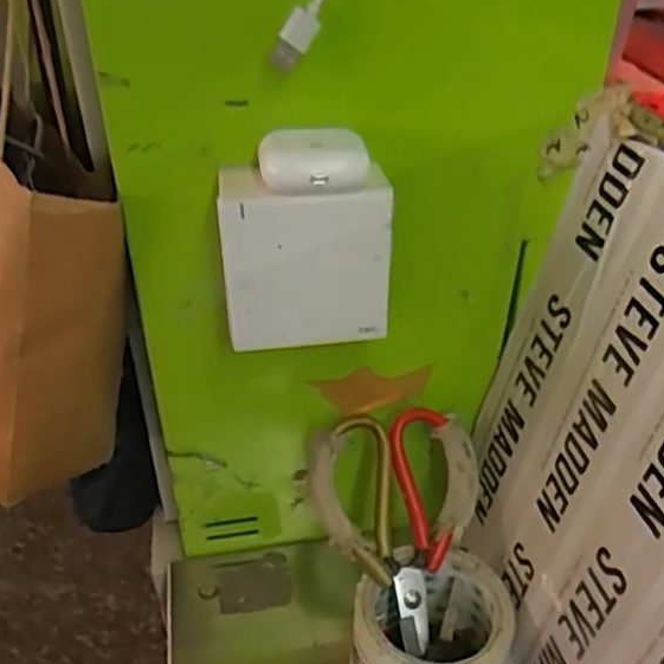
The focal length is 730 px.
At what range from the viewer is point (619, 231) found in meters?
0.375

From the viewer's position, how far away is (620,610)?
359 mm

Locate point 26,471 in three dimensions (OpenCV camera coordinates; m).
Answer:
(-0.187, 0.086, 0.450)

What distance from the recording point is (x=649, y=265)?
1.160ft

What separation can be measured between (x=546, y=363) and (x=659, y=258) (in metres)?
0.106

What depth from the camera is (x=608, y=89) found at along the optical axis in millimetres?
392

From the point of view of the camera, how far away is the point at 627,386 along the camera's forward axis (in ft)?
1.186

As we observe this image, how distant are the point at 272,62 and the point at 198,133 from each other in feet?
0.181

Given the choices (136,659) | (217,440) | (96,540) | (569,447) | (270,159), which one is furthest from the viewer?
(96,540)

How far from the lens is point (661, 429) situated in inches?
13.19

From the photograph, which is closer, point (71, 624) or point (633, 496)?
point (633, 496)

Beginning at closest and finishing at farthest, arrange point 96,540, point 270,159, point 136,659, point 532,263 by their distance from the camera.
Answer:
point 270,159
point 532,263
point 136,659
point 96,540

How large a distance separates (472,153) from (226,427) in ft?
0.776

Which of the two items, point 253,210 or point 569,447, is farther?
point 569,447

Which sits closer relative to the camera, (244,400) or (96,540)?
(244,400)

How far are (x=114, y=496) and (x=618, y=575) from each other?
396 mm

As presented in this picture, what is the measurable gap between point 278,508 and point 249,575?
5.7 centimetres

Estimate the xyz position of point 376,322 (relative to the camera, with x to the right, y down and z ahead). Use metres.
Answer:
(0.024, -0.005, 0.396)

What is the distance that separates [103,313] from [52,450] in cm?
10.3

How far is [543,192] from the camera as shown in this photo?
422 millimetres

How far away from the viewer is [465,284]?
0.460 metres

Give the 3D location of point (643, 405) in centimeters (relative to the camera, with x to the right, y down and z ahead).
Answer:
(15.1, 3.6, 34.9)

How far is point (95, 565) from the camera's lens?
1463mm
